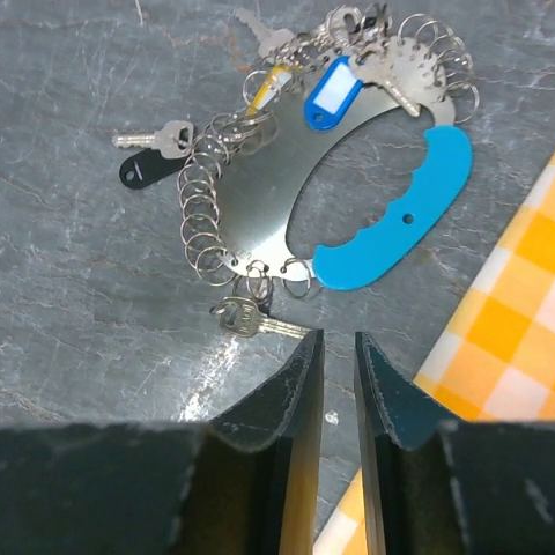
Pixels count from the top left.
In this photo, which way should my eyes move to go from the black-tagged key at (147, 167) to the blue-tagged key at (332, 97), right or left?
right

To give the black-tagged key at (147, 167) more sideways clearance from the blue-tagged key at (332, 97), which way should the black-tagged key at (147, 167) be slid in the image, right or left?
left

